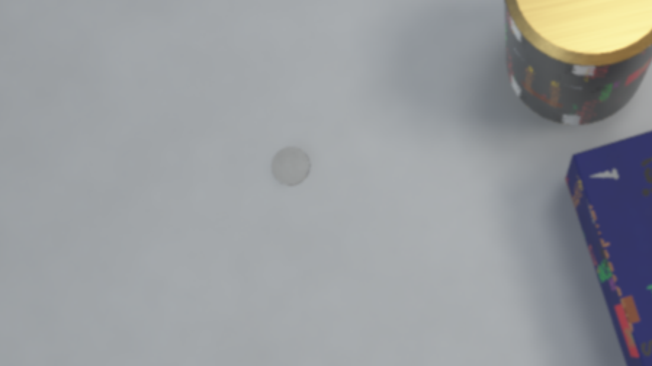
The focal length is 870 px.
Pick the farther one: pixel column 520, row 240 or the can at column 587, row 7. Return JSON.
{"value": "pixel column 520, row 240"}

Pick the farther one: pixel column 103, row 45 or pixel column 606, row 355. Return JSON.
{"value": "pixel column 103, row 45"}

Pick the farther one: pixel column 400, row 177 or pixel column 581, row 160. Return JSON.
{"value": "pixel column 400, row 177"}

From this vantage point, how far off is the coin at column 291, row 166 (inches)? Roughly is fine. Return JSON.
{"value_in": 19}

